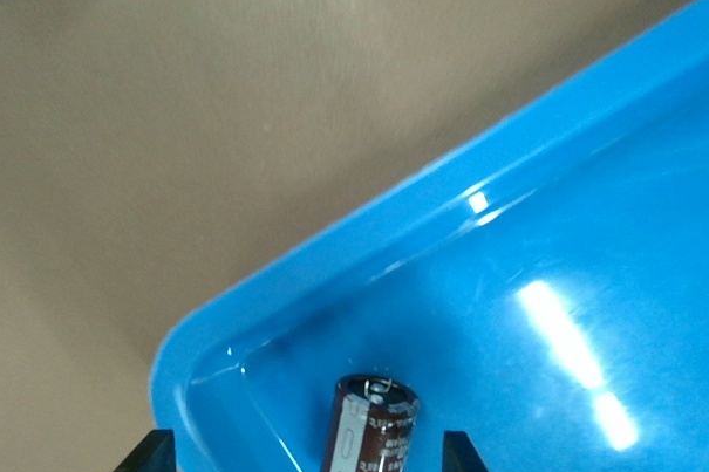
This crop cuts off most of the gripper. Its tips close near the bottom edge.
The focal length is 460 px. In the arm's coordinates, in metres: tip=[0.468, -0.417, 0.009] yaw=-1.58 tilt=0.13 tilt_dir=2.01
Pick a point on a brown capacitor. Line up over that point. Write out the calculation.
Brown capacitor: at (370, 451)
Where the gripper would land: (317, 433)
Offset right in the image ≈ 0.023 m
Offset up in the image ≈ 0.010 m, ignoring height (the point only appears below the landing spot because of the viewpoint)
Image right, in the arm's axes = (cos(yaw), sin(yaw)) = (cos(-1.58), sin(-1.58)) = (-0.009, -1.000)
Image up, in the arm's axes = (-sin(yaw), cos(yaw)) = (1.000, -0.009)
Move = offset right × image right + offset up × image up = 0.023 × (-0.009, -1.000) + 0.010 × (1.000, -0.009) = (0.010, -0.023) m
New position = tip + move = (0.468, -0.417) + (0.010, -0.023) = (0.478, -0.440) m
Distance to move = √(0.010² + (-0.023)²) = 0.025 m
Lined up to begin with (within 0.02 m)? 0.025 ≥ 0.02, so no
